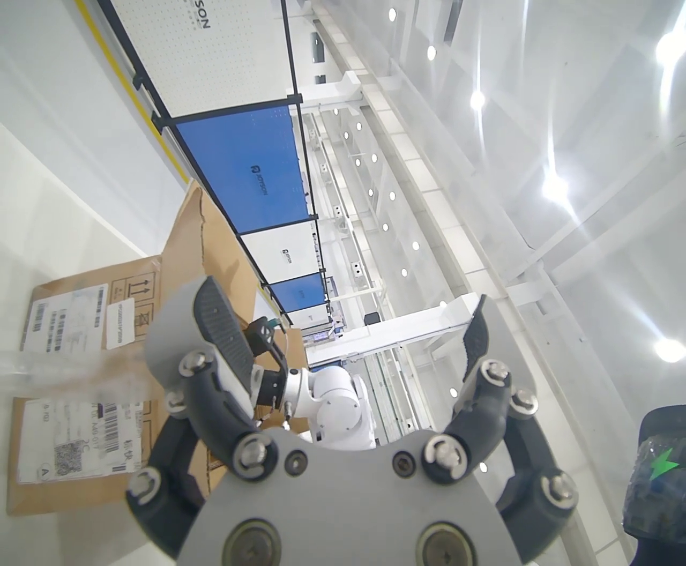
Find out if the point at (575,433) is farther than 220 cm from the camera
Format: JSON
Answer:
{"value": true}
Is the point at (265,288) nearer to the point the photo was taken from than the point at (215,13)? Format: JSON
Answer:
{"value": false}
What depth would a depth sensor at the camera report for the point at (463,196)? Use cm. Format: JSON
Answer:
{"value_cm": 564}
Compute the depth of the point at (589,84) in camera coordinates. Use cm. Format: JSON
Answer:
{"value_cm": 309}
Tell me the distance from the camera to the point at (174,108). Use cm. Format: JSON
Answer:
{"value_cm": 186}
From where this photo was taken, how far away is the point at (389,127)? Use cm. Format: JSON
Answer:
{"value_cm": 681}
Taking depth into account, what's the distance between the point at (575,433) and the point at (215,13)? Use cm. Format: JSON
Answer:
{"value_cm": 697}
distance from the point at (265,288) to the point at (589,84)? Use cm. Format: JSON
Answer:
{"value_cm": 556}
